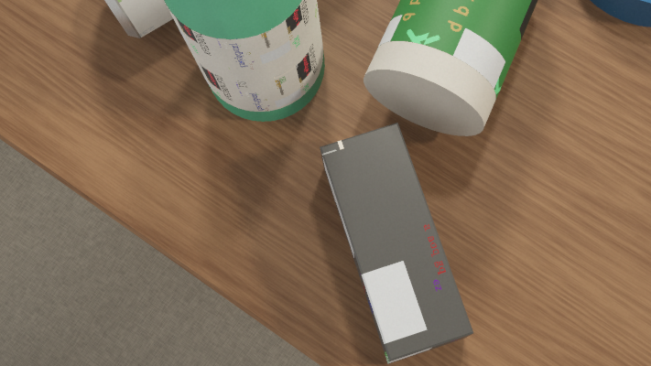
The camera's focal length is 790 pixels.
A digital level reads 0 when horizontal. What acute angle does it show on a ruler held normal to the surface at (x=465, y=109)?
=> 0°
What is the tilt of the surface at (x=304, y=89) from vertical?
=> 0°
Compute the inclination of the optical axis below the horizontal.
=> 75°
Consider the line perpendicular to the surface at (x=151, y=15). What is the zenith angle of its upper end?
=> 79°
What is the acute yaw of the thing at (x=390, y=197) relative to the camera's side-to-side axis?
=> 73°
